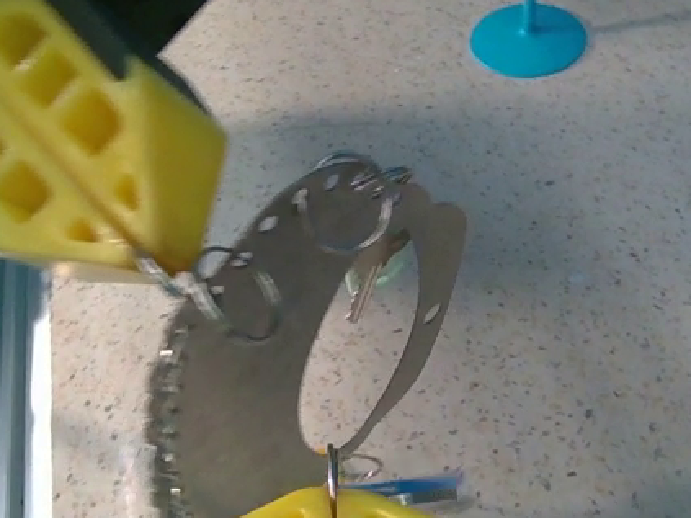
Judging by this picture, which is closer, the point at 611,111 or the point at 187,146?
the point at 187,146

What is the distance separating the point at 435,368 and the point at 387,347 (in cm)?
2.6

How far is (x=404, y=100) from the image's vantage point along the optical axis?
420 millimetres

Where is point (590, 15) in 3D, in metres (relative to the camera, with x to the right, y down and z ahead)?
(0.165, -0.164, 0.440)

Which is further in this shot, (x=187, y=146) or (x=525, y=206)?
(x=525, y=206)

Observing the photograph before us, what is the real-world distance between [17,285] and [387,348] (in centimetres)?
23.3

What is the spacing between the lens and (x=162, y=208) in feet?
0.402

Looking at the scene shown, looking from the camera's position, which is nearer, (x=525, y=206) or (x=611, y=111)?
(x=525, y=206)

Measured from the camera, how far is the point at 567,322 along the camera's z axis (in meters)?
0.314

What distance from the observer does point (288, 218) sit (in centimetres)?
14.2

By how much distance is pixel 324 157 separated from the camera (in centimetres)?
40.2

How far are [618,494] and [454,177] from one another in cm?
19.0

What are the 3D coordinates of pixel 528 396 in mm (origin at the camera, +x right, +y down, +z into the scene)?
(84, 63, 295)

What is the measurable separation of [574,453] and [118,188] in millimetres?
234

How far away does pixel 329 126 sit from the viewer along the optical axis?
0.417 m

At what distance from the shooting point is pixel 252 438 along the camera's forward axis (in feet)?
0.500

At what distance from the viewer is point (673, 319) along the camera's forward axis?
307 mm
